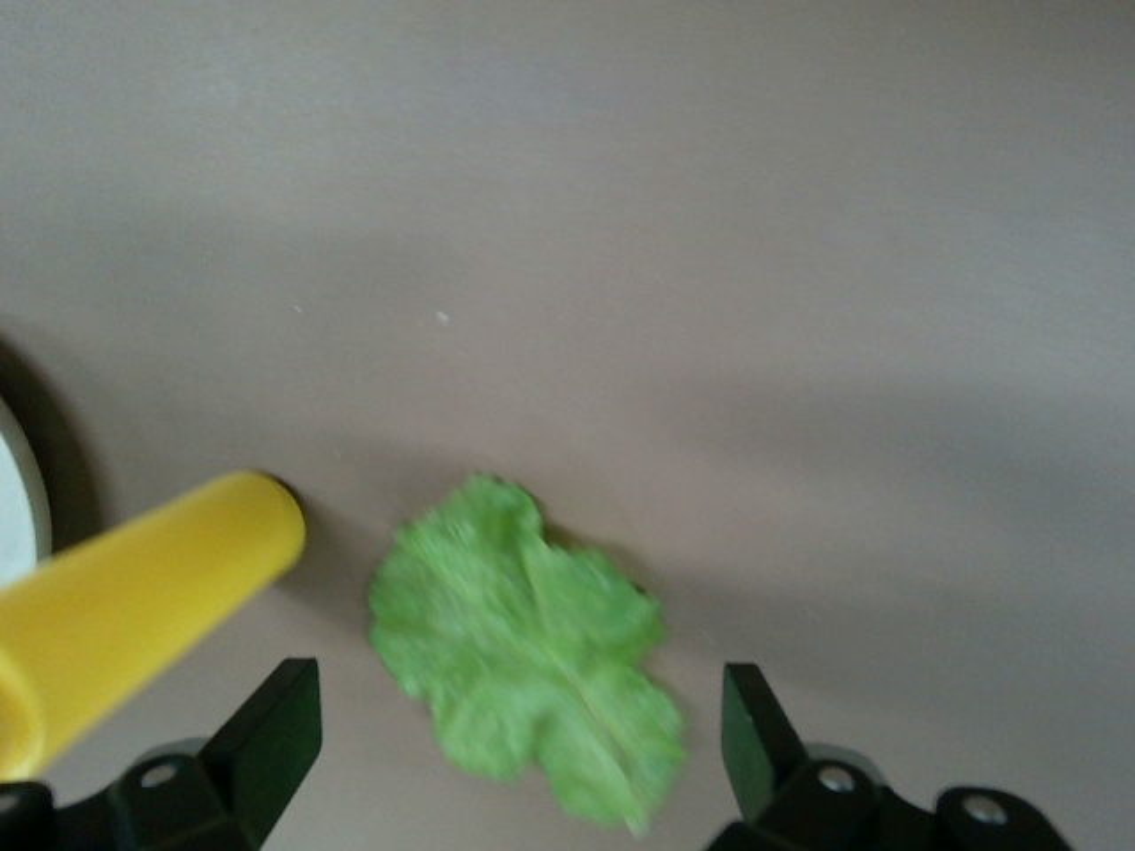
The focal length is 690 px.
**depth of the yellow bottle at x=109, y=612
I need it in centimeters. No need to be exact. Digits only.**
19

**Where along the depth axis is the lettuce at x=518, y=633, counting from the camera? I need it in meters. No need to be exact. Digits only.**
0.28

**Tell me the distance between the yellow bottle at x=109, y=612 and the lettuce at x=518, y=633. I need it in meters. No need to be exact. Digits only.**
0.14

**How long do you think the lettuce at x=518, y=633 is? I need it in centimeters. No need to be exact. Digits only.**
16

